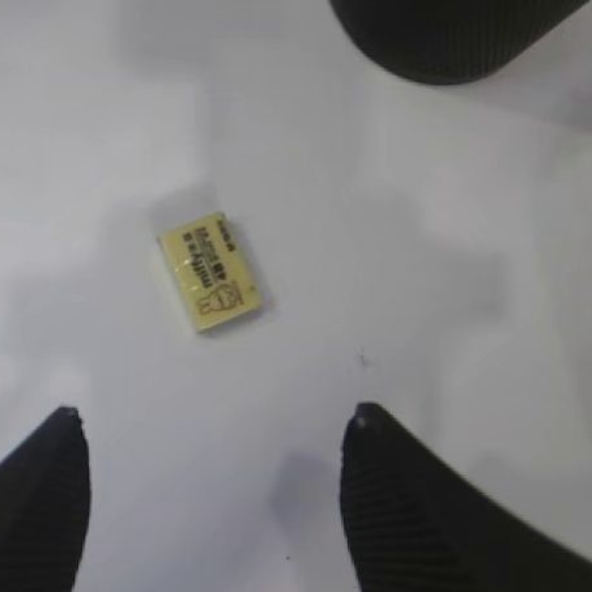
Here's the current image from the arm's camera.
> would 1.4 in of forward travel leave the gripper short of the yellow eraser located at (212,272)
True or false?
True
